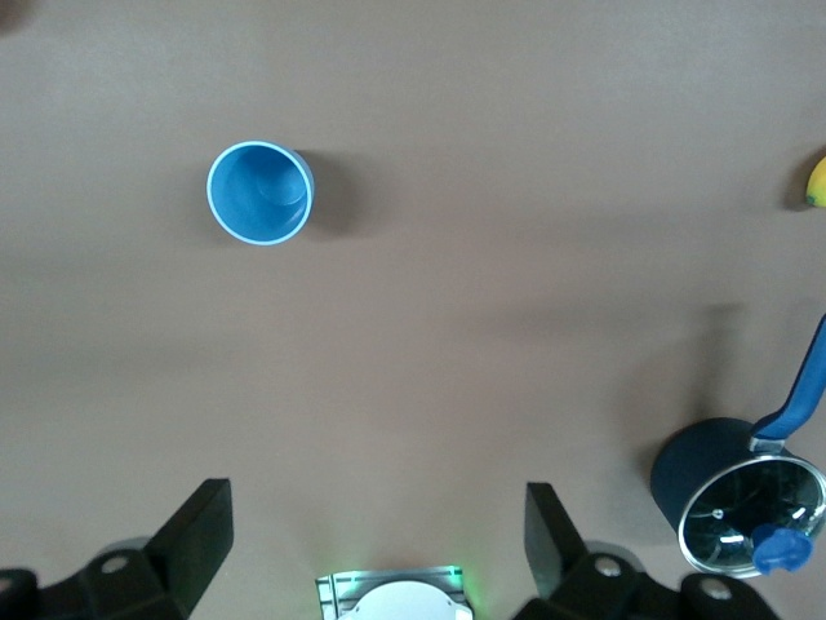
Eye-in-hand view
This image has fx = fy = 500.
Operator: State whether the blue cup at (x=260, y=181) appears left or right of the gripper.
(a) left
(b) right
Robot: (a)
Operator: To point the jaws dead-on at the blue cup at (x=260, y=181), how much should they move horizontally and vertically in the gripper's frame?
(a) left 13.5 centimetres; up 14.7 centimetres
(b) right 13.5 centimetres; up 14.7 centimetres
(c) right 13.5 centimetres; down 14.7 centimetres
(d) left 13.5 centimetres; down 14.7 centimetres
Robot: (a)
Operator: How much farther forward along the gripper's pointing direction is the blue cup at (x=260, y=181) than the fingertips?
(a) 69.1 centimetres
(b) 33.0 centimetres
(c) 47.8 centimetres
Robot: (b)
